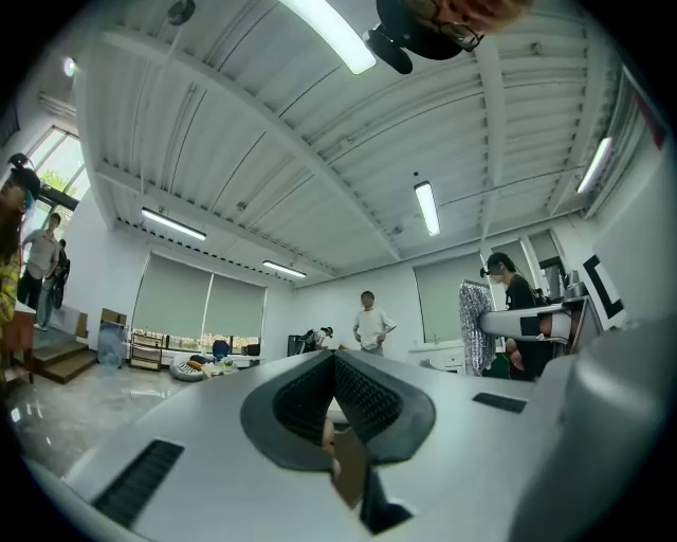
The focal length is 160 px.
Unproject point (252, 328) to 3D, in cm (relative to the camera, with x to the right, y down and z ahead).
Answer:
(-250.0, 171.9, 435.3)

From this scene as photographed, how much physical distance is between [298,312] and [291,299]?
0.601m

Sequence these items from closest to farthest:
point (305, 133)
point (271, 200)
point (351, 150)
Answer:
point (305, 133) → point (351, 150) → point (271, 200)

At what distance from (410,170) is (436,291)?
2.611 meters

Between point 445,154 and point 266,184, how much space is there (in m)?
2.203

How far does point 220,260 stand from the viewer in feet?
12.538

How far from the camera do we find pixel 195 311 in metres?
3.171

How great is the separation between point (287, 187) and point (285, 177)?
0.164 meters

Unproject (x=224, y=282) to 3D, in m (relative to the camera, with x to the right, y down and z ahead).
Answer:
(-3.113, 0.290, 3.977)

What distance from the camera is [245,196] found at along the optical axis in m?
1.938

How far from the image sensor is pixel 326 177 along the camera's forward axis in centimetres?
154.8

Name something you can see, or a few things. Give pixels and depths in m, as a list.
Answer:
- scrubber [476,318]: 0.161 m

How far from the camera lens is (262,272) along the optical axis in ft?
15.722

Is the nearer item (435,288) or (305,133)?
(305,133)

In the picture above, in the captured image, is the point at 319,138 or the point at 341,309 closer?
the point at 319,138

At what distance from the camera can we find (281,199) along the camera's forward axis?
6.771ft

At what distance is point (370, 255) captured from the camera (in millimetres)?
3768

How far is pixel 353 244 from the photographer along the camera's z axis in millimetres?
3267
